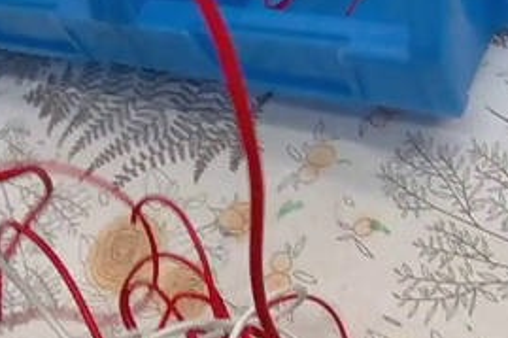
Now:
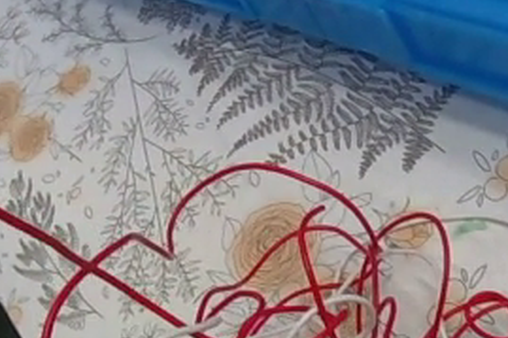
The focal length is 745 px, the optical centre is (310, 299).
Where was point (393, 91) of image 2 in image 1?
[217, 107]
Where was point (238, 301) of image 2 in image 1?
[98, 304]
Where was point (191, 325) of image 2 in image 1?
[58, 333]
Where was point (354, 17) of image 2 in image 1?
[166, 42]
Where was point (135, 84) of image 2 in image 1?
out of view
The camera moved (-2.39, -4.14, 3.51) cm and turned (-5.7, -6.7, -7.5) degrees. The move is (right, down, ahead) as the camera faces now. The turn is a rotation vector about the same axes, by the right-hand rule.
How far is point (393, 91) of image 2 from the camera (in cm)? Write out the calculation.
Match in image 1: (217, 107)
Lens distortion: small
Corrected for the turn = (217, 107) rotated by (5.7, 6.7, 7.5) degrees = (334, 22)
Disparity in y = 22 - 91 = -69 px
Pixels from centre = 22 - 299 = -277 px
Depth = (focal length * move down - pixels from centre * move ahead) / disparity = (745 * (-4.14) - (-277) * 3.51) / (-69) = (-3084.3 - (-972.27)) / (-69) = -2112.03 / (-69) = 30.6 cm
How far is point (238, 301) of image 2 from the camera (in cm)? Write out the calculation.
Match in image 1: (98, 304)
Lens distortion: small
Corrected for the turn = (98, 304) rotated by (5.7, 6.7, 7.5) degrees = (194, 209)
Disparity in y = 209 - 301 = -92 px
Pixels from centre = 209 - 299 = -90 px
Depth = (focal length * move down - pixels from centre * move ahead) / disparity = (745 * (-4.14) - (-90) * 3.51) / (-92) = (-3084.3 - (-315.9)) / (-92) = -2768.4 / (-92) = 30.1 cm
